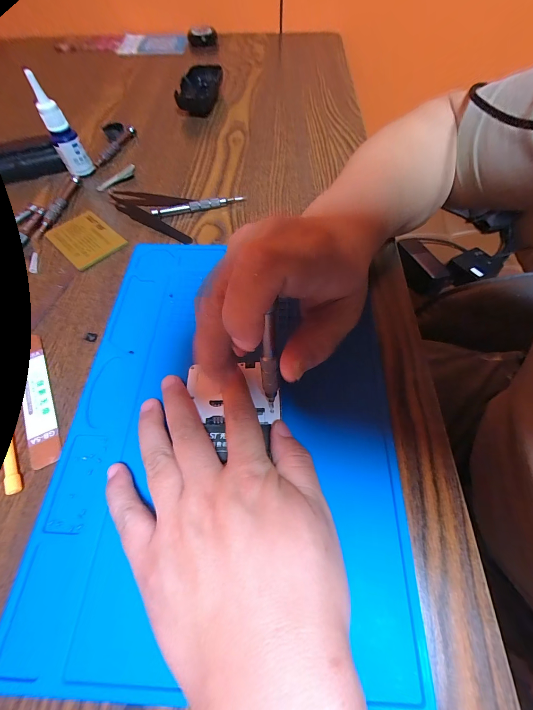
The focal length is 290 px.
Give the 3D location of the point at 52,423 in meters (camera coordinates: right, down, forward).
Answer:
(-0.158, 0.051, 0.214)

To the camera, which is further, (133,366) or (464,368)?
(464,368)

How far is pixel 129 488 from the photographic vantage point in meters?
0.178

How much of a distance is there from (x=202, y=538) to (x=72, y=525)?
0.329ft

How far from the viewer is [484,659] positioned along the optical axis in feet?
0.495

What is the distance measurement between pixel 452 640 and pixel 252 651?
121 mm

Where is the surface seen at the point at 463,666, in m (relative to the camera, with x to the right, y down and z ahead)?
(0.102, 0.161, 0.150)

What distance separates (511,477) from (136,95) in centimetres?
76.1

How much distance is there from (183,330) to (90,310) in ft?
0.304

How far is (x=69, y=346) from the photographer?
24.5cm

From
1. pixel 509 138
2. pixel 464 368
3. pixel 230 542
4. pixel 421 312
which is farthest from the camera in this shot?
pixel 421 312

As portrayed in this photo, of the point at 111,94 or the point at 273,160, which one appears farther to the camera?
the point at 111,94

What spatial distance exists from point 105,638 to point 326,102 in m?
0.647

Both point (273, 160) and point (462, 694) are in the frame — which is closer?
point (462, 694)

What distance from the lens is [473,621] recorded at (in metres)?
0.159

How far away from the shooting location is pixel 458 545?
0.175 metres

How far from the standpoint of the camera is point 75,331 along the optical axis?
0.253 meters

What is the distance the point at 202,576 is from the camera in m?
0.132

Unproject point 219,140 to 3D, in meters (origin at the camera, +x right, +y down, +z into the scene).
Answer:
(-0.064, -0.291, 0.392)

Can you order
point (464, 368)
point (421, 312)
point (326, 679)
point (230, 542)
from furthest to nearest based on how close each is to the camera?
point (421, 312), point (464, 368), point (230, 542), point (326, 679)

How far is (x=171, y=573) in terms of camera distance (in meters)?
0.138

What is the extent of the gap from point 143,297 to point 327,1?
652 millimetres

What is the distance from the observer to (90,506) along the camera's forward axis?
0.613ft
